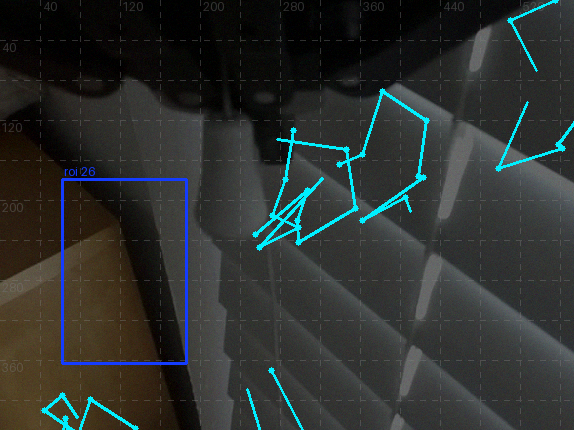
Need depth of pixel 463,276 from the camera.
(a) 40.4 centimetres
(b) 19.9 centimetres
b

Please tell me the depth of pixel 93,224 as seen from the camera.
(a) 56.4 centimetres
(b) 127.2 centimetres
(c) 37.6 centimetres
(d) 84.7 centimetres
a

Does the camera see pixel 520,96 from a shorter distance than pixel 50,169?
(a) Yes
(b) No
a

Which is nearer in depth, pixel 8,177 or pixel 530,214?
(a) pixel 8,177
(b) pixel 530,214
b

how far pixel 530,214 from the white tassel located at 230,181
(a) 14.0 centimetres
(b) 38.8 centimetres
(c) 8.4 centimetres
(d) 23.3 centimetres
c

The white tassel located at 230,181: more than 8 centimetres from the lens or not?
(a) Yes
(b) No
a

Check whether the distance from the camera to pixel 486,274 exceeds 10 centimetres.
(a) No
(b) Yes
b

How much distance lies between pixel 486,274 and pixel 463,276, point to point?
1.1 centimetres

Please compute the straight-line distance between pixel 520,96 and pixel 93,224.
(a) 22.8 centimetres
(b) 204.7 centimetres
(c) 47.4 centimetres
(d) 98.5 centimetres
c

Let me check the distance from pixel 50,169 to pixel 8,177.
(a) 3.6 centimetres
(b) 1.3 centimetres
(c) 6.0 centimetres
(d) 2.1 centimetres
a

